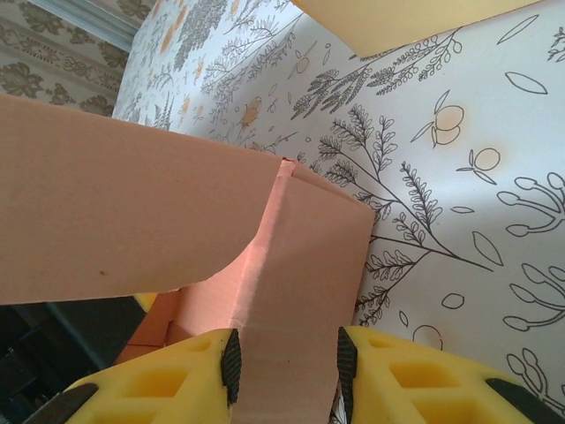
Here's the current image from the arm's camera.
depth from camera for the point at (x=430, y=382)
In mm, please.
Approx. 71 mm

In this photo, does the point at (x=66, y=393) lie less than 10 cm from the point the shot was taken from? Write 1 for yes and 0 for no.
1

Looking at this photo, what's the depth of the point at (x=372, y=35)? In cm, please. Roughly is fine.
Approx. 13 cm

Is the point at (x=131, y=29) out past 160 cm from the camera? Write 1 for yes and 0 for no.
0

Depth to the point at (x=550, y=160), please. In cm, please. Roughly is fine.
Approx. 9 cm

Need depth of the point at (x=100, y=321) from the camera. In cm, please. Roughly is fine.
Approx. 18 cm

